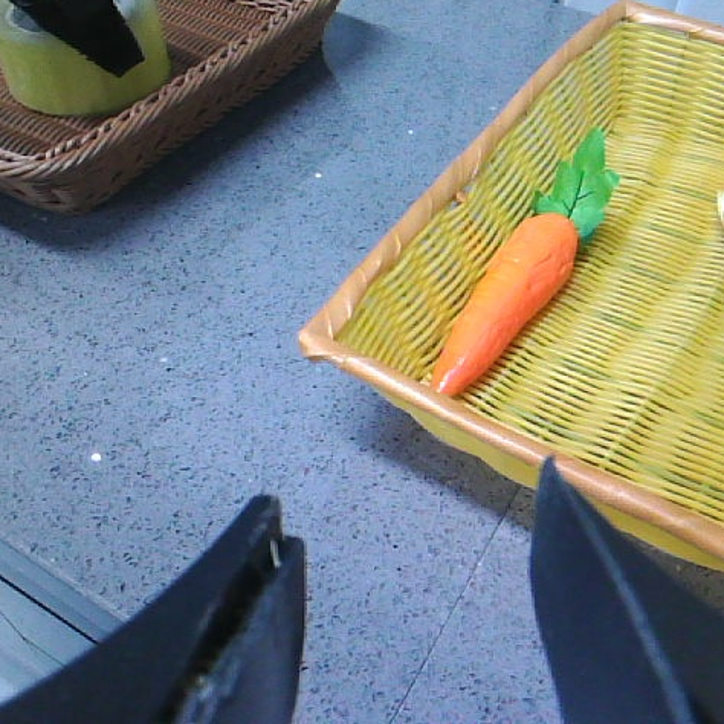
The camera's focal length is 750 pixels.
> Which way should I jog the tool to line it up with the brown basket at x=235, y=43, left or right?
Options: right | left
left
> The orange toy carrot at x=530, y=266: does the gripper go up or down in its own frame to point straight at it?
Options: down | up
down
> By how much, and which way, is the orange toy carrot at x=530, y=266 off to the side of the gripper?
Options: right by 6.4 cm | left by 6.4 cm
right by 6.4 cm
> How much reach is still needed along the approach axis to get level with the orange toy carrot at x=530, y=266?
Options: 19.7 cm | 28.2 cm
28.2 cm
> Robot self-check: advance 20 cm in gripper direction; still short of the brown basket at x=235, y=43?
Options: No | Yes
Yes
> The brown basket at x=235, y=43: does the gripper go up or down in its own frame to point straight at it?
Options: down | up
up
